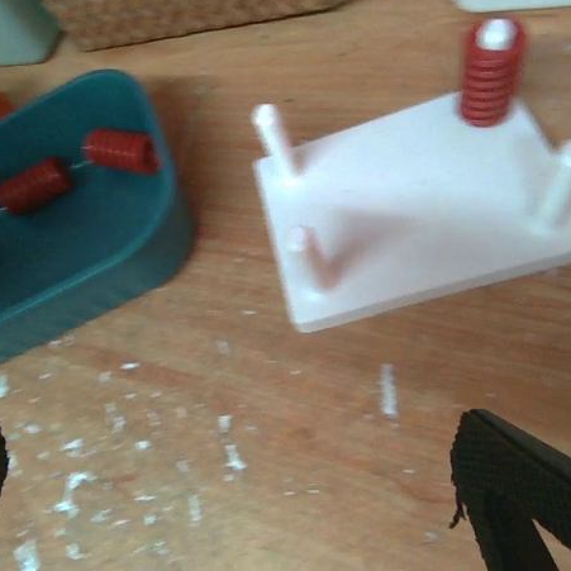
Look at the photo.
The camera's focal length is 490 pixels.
From the lens, the large red spring near (496,42) is about 9.4 in away.
End to end, the large red spring near (496,42) spans about 2.3 in.
